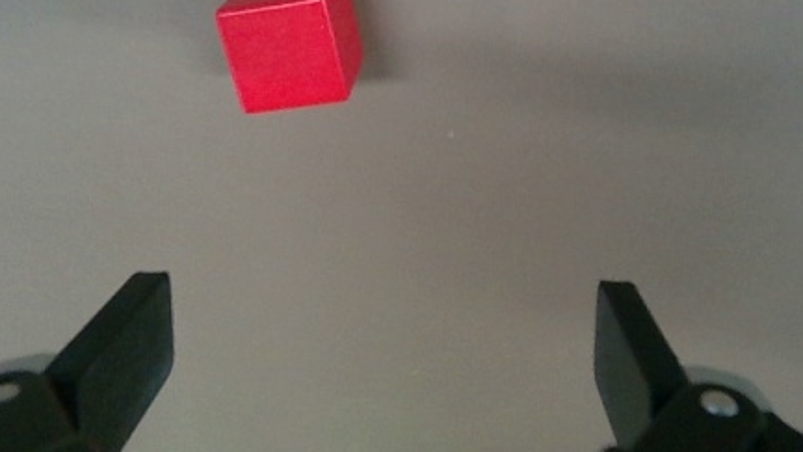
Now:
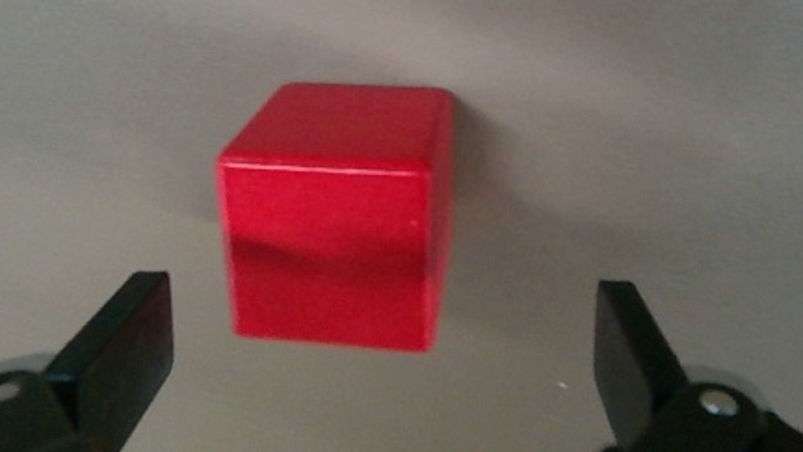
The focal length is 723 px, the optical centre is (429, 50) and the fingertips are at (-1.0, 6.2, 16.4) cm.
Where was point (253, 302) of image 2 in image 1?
[249, 88]
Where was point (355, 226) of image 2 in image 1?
[295, 33]
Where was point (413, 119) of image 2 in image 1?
out of view
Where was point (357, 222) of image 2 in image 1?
[296, 30]
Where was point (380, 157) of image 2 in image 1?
out of view
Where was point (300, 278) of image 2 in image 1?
[270, 68]
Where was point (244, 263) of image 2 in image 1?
[238, 68]
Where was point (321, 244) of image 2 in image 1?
[279, 47]
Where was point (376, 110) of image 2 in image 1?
out of view
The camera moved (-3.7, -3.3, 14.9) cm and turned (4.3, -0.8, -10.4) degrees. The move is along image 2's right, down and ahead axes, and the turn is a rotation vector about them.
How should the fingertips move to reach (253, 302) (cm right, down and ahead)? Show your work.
In image 1: (249, 88)
Lens distortion: small
Without the rotation = (249, 88) rotated by (-4.3, 0.8, 10.4) degrees = (250, 110)
Disparity in y = 110 - 302 = -192 px
Pixels from centre = 110 - 50 = 60 px
Depth = (focal length × move down - pixels from centre × move ahead) / disparity = (723 × (-3.3) - 60 × 14.9) / (-192) = (-2385.9 - 894) / (-192) = -3279.9 / (-192) = 17.1 cm
Right of the camera = (x - centre x) × depth / focal length = (253 - 429) × 17.1 / 723 = -4.2 cm
Down from the camera = (y - centre y) × depth / focal length = (302 - 50) × 17.1 / 723 = 6.0 cm
Offset = (right, down, depth) - fingertips = (-4.2, 6.0, 17.1) - (-1.0, 6.2, 16.4) = (-3.2, -0.2, 0.7) cm
Would the fingertips close on that exact spot? maybe
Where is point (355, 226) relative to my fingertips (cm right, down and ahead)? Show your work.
In image 1: (295, 33)
Lens distortion: small
Without the rotation = (295, 33) rotated by (-4.3, 0.8, 10.4) degrees = (306, 64)
Disparity in y = 64 - 226 = -162 px
Pixels from centre = 64 - 50 = 14 px
Depth = (focal length × move down - pixels from centre × move ahead) / disparity = (723 × (-3.3) - 14 × 14.9) / (-162) = (-2385.9 - 208.6) / (-162) = -2594.5 / (-162) = 16.0 cm
Right of the camera = (x - centre x) × depth / focal length = (355 - 429) × 16.0 / 723 = -1.6 cm
Down from the camera = (y - centre y) × depth / focal length = (226 - 50) × 16.0 / 723 = 3.9 cm
Offset = (right, down, depth) - fingertips = (-1.6, 3.9, 16.0) - (-1.0, 6.2, 16.4) = (-0.6, -2.3, -0.4) cm
Would the fingertips close on that exact spot? no
